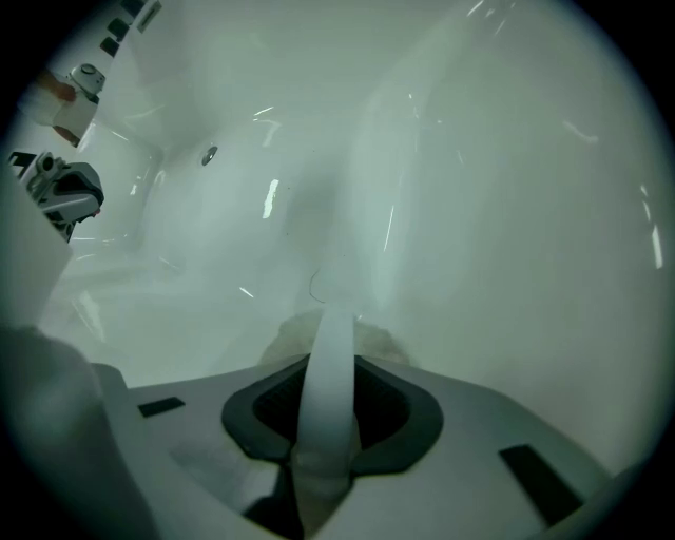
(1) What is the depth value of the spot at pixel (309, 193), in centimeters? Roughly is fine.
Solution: 26 cm
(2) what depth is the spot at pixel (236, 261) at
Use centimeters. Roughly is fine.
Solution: 27 cm
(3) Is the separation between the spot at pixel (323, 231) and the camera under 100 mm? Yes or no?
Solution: no
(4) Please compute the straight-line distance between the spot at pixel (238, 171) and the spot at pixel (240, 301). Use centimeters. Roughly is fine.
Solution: 30 cm
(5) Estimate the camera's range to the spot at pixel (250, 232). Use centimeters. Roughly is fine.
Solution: 27 cm
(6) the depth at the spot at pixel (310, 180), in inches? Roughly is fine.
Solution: 10 in
